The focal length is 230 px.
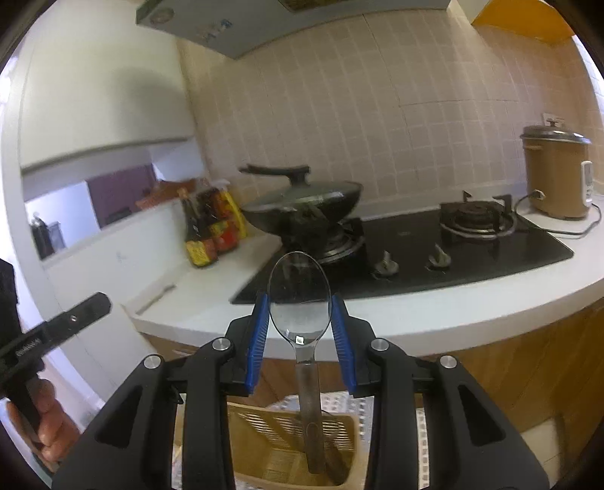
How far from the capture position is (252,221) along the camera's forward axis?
547 millimetres

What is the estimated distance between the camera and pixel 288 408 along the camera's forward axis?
299mm

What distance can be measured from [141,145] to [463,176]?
115.5 centimetres

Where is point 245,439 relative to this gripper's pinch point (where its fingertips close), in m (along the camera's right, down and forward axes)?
(-0.066, 0.191, 0.067)

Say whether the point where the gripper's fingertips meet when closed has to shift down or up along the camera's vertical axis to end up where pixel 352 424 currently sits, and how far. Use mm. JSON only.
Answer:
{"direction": "down", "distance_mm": 107}

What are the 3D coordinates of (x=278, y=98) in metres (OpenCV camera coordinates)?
(-0.080, -0.538, 0.725)

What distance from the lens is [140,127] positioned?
0.584 metres

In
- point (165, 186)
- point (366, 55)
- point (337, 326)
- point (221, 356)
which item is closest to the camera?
point (221, 356)

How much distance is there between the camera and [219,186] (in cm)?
82.6

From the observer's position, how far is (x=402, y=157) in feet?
2.270

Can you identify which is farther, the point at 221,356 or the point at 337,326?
the point at 337,326

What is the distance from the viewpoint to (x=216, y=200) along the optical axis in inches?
31.59

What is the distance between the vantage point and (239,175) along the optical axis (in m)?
0.892

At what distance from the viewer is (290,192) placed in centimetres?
49.6

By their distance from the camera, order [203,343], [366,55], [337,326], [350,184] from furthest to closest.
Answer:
[366,55]
[350,184]
[203,343]
[337,326]

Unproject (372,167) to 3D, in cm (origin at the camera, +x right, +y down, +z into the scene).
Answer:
(24.6, -26.5, 73.7)

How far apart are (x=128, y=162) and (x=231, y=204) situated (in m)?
0.509

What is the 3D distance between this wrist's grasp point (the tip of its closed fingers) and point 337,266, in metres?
0.360

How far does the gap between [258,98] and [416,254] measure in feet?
2.505

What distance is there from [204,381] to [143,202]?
986 mm

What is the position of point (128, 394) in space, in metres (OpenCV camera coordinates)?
(-0.052, 0.045, 0.044)

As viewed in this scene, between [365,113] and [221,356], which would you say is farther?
[365,113]

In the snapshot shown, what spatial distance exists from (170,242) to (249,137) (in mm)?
488

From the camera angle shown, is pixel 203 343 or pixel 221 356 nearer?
pixel 221 356

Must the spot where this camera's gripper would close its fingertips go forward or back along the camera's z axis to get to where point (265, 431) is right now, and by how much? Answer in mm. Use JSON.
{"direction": "forward", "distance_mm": 71}

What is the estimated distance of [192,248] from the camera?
2.305 feet

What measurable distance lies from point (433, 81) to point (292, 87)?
0.502m
